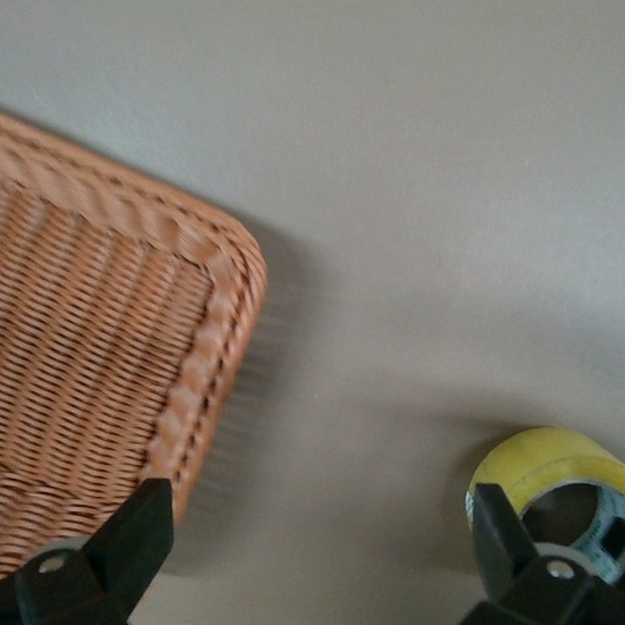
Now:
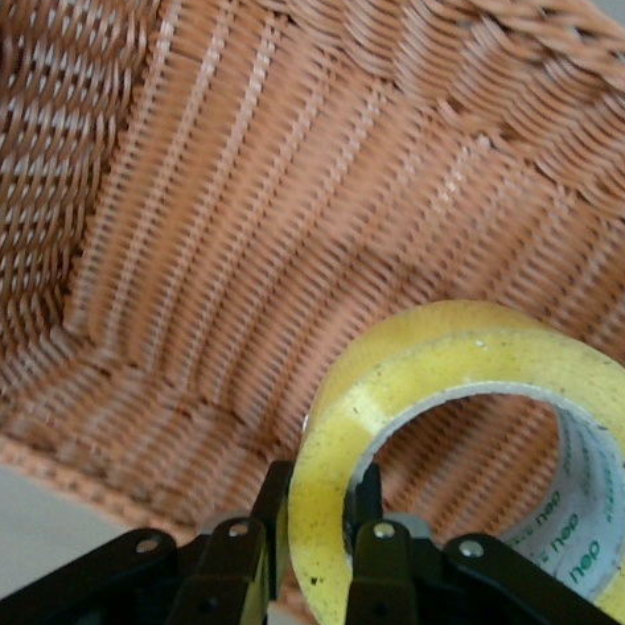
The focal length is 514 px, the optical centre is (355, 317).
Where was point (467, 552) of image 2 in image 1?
on the gripper
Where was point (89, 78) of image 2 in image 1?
out of view
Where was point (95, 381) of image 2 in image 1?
out of view
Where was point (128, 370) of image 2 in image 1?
out of view
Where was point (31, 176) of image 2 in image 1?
out of view
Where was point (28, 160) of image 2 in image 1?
out of view
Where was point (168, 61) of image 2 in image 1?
out of view
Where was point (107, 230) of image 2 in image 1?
out of view
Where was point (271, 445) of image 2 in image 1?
out of view
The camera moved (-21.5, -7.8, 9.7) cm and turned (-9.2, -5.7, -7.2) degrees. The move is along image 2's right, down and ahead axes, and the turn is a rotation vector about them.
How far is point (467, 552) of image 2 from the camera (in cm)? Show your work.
Same point in image 1: it moves with the camera, so can't triangulate
Estimated depth ~ 10.9 cm
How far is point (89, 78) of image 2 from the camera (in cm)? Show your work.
Same point in image 1: out of view, so can't triangulate
Estimated depth ~ 19.9 cm
